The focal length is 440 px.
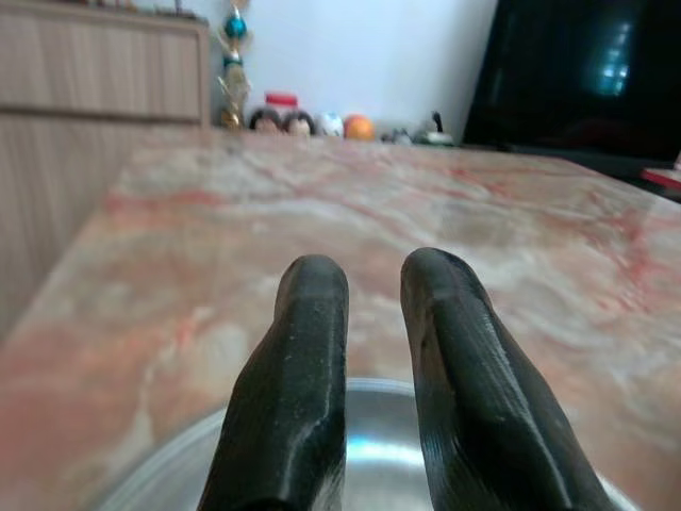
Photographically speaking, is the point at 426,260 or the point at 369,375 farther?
the point at 369,375

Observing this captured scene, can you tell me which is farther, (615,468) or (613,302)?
(613,302)

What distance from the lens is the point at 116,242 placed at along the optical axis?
35.0 centimetres

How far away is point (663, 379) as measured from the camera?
0.914 feet

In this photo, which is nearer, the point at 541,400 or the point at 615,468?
the point at 541,400

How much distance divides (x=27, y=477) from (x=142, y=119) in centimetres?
79.3

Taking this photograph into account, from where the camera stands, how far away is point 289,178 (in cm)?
56.5

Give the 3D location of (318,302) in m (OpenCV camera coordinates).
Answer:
(-0.005, 0.009, 0.079)

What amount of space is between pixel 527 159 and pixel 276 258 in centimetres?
73.3

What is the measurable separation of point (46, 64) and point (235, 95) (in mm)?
572

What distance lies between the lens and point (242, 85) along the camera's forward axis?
1260mm

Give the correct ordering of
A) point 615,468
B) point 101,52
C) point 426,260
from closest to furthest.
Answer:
point 426,260 → point 615,468 → point 101,52

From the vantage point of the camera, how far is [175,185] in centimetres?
48.7

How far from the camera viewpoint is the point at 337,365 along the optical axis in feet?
0.212

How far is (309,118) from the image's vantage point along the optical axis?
139.2cm

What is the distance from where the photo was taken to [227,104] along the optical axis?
129.0 cm

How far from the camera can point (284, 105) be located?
1.257m

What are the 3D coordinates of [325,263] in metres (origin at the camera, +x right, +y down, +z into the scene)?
(-0.004, 0.002, 0.099)

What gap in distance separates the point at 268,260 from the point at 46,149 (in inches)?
28.13

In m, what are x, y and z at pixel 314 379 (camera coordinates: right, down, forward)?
(-0.004, 0.018, 0.061)

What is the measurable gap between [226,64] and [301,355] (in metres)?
1.407

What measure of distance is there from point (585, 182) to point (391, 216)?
50.2 centimetres

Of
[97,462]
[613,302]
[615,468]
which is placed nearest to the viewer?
[97,462]
